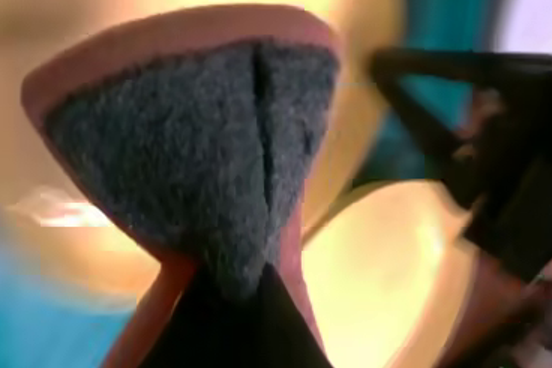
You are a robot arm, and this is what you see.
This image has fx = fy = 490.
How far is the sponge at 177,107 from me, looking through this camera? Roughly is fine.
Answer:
8 cm
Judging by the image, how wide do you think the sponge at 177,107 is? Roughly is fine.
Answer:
5 cm
